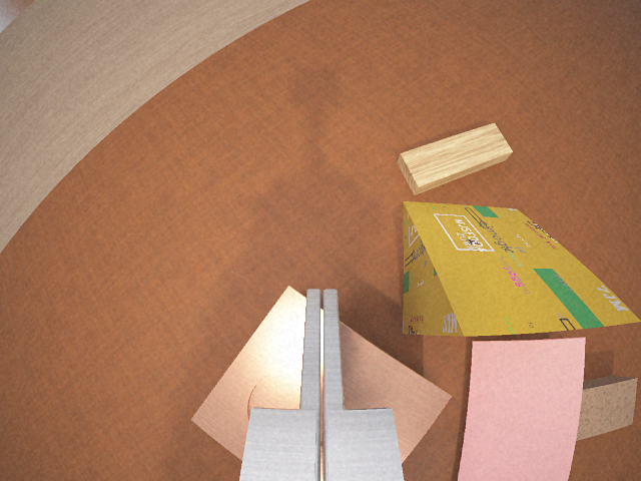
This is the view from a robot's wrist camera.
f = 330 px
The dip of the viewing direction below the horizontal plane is 74°.
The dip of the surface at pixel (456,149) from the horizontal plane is 0°.
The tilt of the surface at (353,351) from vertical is 90°.
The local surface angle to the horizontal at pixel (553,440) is 34°.
